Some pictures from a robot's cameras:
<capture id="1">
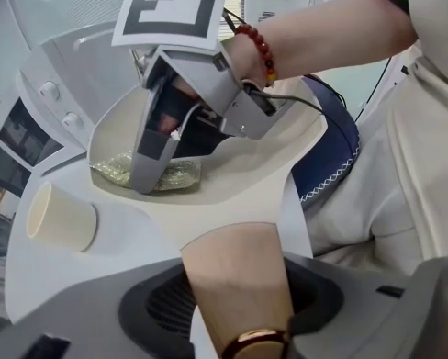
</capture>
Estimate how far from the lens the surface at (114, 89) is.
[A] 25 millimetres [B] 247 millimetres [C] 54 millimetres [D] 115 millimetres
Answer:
B
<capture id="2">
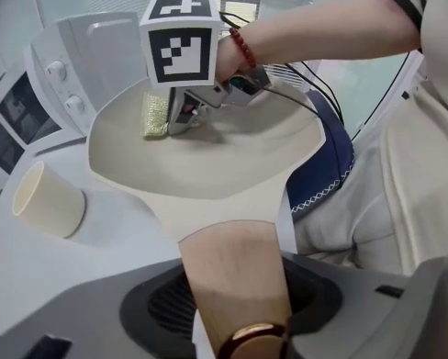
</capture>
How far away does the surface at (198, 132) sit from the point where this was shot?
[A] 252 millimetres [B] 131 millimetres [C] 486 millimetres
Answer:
A
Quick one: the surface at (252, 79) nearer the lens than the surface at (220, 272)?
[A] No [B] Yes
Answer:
A
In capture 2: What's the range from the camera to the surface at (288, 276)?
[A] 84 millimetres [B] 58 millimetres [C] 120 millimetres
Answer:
B
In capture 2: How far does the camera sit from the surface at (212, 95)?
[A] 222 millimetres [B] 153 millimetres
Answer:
B
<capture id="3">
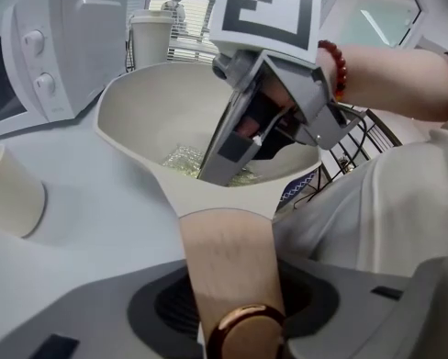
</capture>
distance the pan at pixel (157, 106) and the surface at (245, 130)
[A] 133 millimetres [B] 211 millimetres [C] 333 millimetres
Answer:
B
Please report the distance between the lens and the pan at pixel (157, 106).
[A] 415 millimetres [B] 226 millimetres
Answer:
B
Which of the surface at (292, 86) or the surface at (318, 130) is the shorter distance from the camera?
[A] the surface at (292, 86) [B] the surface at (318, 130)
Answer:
A
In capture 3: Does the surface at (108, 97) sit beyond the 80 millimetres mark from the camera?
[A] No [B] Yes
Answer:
B
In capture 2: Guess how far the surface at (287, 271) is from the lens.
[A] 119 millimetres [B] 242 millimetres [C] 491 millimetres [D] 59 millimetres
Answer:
D
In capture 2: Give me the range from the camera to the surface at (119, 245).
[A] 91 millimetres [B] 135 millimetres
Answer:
B
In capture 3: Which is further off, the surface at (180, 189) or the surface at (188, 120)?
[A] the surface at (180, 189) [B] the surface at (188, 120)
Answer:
B
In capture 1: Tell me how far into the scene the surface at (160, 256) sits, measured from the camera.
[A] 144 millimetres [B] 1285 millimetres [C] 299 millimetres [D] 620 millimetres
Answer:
A
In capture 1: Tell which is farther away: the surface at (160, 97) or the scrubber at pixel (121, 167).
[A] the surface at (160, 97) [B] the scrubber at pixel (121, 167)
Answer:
B
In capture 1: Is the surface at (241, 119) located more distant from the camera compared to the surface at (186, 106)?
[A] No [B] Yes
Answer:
B
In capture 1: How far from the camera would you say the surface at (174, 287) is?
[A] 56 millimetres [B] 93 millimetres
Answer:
A
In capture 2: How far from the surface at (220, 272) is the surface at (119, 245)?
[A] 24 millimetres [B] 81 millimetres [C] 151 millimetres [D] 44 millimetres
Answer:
C
